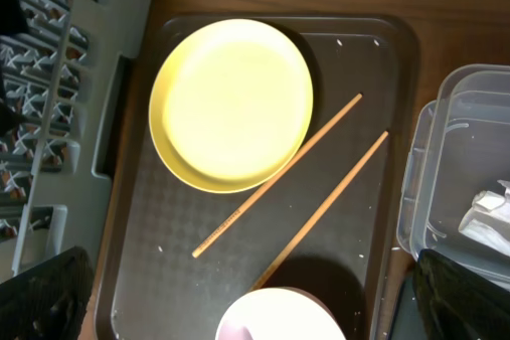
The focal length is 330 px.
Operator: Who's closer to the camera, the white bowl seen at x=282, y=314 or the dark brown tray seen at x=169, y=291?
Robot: The white bowl.
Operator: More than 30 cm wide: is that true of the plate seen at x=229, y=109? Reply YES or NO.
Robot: NO.
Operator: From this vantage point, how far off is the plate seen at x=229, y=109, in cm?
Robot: Around 35.8 cm.
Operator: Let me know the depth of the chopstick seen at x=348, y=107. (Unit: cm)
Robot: Around 31.7 cm.
